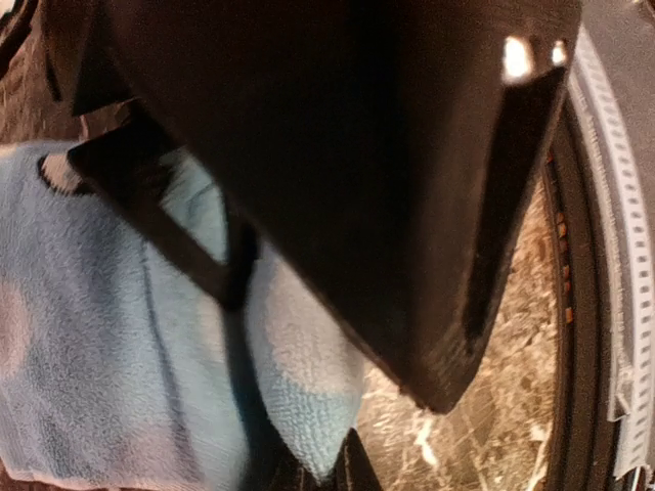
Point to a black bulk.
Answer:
(338, 153)

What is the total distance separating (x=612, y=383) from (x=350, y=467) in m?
0.208

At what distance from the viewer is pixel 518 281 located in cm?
15.5

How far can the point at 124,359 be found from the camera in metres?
0.104

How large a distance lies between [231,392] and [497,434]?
13.1 centimetres

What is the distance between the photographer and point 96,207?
0.353ft

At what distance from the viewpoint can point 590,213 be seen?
175 mm

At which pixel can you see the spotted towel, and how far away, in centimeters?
(307, 404), 8.0 centimeters

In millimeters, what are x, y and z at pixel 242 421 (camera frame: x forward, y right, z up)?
(96, -23, -53)

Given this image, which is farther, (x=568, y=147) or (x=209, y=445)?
(x=568, y=147)

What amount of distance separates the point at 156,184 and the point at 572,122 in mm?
247

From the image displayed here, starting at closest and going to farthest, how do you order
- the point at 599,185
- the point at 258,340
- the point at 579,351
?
the point at 258,340, the point at 579,351, the point at 599,185

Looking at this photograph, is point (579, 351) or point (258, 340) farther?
point (579, 351)

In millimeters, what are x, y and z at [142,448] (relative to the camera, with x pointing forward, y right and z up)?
(98, -61, -70)

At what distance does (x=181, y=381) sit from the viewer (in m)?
0.100

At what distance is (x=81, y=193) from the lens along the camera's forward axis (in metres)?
0.107

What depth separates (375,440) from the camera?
130mm

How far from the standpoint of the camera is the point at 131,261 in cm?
10.8

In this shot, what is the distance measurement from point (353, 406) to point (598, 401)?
188 millimetres
